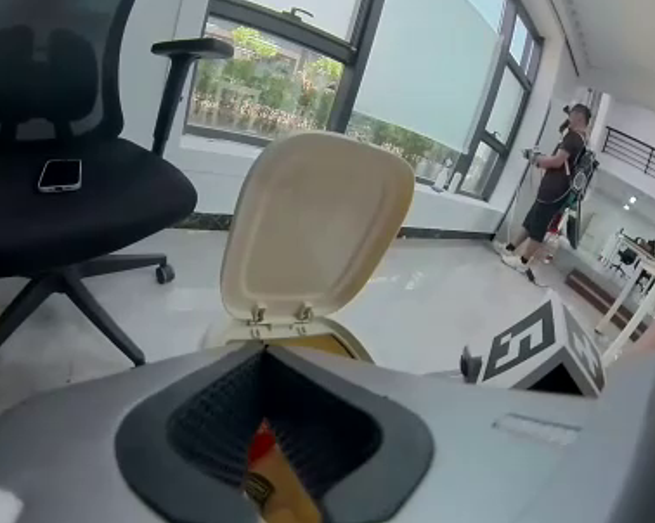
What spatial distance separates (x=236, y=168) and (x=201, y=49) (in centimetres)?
70.4

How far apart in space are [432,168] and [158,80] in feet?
7.364

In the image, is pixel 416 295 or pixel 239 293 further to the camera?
pixel 416 295

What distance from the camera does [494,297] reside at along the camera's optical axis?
6.054ft

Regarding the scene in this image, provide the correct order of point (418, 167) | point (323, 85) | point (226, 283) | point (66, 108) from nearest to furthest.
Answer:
point (226, 283) < point (66, 108) < point (323, 85) < point (418, 167)

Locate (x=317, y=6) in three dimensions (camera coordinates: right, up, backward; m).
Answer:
(0.036, 1.316, -1.001)

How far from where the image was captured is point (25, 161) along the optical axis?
0.269m

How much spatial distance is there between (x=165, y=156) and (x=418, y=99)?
1.771 meters

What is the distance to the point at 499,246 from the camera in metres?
2.882

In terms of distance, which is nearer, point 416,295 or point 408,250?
point 416,295

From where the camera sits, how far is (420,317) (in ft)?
4.199

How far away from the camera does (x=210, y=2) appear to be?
0.724 metres

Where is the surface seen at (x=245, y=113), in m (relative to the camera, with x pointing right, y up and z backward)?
(-0.410, 0.789, -1.197)

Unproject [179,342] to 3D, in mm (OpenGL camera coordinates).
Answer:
(-401, -242, -652)

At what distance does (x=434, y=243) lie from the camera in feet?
7.275

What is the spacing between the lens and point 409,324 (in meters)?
1.207

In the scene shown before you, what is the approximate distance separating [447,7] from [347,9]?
946 mm

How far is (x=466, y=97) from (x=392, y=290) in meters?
1.886

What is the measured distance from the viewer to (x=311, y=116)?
1.406 metres

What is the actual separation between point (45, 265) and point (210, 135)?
1120 millimetres

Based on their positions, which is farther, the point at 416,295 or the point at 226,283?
the point at 416,295

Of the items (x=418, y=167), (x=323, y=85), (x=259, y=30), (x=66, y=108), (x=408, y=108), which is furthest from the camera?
(x=418, y=167)

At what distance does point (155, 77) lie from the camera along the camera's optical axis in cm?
63.7
